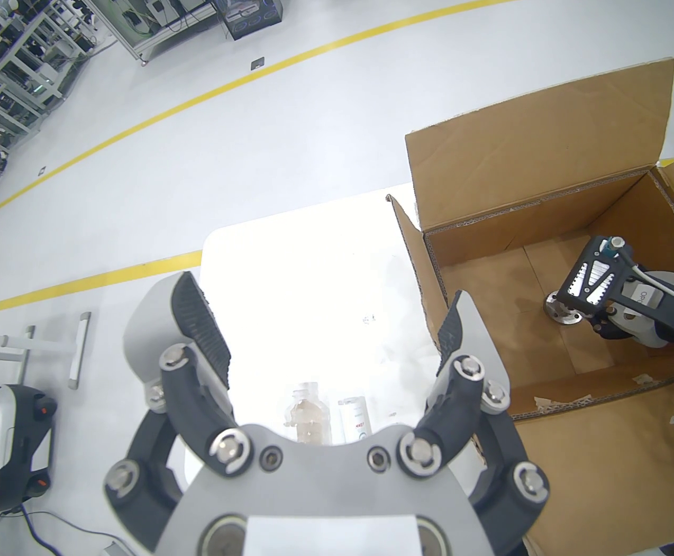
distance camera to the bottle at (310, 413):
459 millimetres
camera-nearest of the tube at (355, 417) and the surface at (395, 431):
The surface at (395, 431)
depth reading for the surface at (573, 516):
187 millimetres
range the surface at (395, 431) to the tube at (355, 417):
389 millimetres
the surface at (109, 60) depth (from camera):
2848 millimetres
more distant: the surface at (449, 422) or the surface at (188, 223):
The surface at (188, 223)
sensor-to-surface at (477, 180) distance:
304 millimetres
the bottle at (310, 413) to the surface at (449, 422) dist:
449 millimetres
